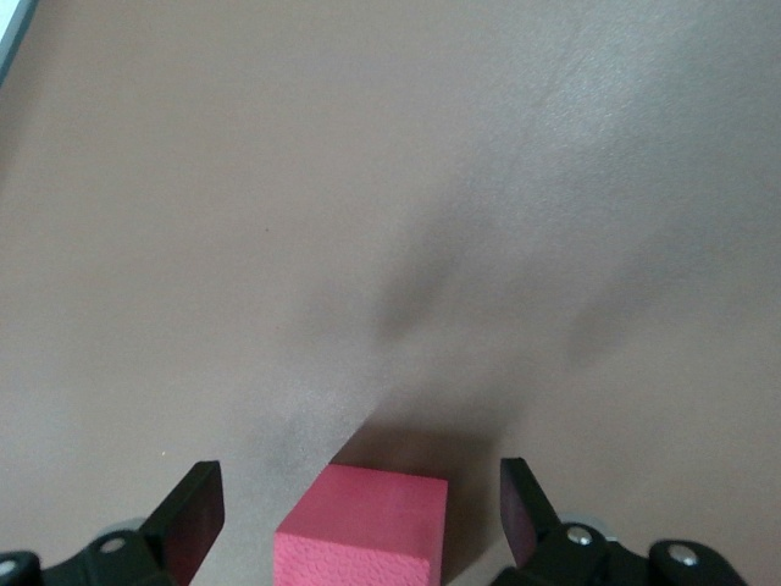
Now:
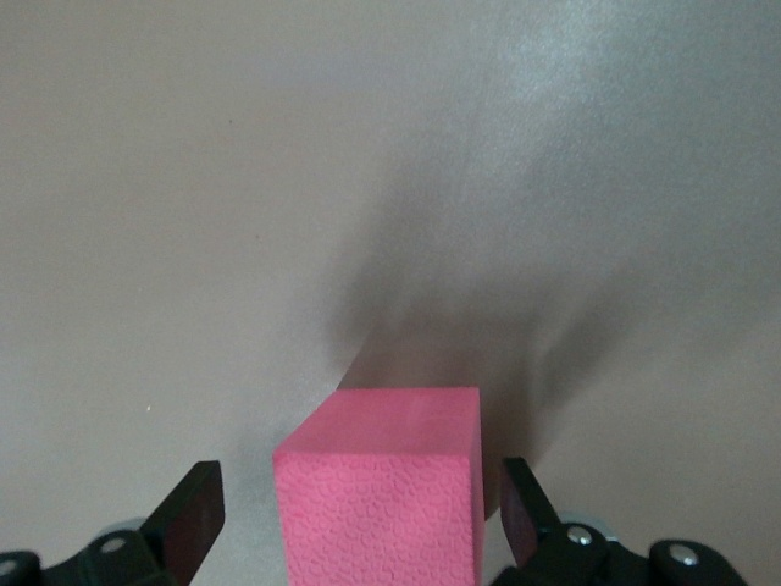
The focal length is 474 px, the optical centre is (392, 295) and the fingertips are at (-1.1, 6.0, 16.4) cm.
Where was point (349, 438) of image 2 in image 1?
[336, 526]
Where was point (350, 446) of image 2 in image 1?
[337, 535]
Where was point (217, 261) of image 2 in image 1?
[241, 340]
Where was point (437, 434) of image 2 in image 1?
[407, 531]
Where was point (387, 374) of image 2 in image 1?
[376, 453]
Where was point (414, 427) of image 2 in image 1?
[389, 521]
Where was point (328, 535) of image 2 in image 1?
out of view
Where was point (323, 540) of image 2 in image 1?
out of view
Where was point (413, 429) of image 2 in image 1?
[388, 522]
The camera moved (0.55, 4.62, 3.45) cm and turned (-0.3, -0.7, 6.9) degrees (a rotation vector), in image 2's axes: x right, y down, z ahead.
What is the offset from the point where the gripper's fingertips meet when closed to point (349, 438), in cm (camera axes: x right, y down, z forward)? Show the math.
In image 1: (336, 526)
Lens distortion: small
Corrected for the turn = (336, 526) rotated by (0.3, 0.7, -6.9) degrees = (370, 527)
Parallax in y = 527 - 438 = 89 px
Pixels from centre = 527 - 295 = 232 px
Depth = (focal length * move down - pixels from centre * move ahead) / parallax = (474 * 4.62 - 232 * 3.45) / 89 = (2189.88 - 800.4) / 89 = 1389.48 / 89 = 15.6 cm
Right of the camera = (x - centre x) * depth / focal length = (349 - 392) * 15.6 / 474 = -1.4 cm
Down from the camera = (y - centre y) * depth / focal length = (438 - 295) * 15.6 / 474 = 4.7 cm
From the fingertips = (right, down, depth) - fingertips = (-1.4, 4.7, 15.6) - (-1.1, 6.0, 16.4) = (-0.3, -1.3, -0.8) cm
Between the fingers? maybe
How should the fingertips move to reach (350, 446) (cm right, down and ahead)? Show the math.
In image 1: (337, 535)
Lens distortion: small
Corrected for the turn = (337, 535) rotated by (0.3, 0.7, -6.9) degrees = (372, 536)
Parallax in y = 536 - 446 = 90 px
Pixels from centre = 536 - 295 = 241 px
Depth = (focal length * move down - pixels from centre * move ahead) / parallax = (474 * 4.62 - 241 * 3.45) / 90 = (2189.88 - 831.45) / 90 = 1358.43 / 90 = 15.1 cm
Right of the camera = (x - centre x) * depth / focal length = (350 - 392) * 15.1 / 474 = -1.3 cm
Down from the camera = (y - centre y) * depth / focal length = (446 - 295) * 15.1 / 474 = 4.8 cm
From the fingertips = (right, down, depth) - fingertips = (-1.3, 4.8, 15.1) - (-1.1, 6.0, 16.4) = (-0.2, -1.2, -1.3) cm
Between the fingers? maybe
